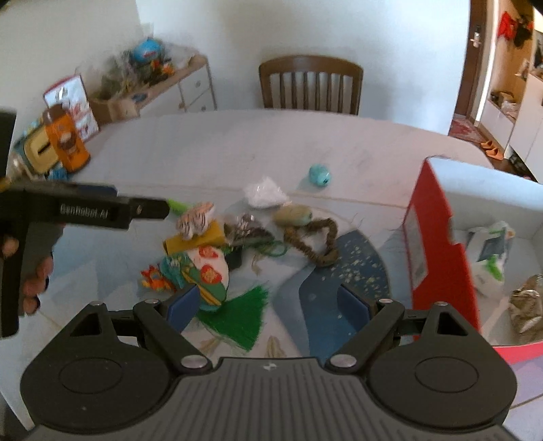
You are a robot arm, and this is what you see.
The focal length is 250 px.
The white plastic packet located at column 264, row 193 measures 4.8cm across.
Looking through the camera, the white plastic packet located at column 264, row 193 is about 34.6cm away.
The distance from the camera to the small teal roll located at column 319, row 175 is 36.5cm.
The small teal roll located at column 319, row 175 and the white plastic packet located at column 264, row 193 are 8.8cm apart.
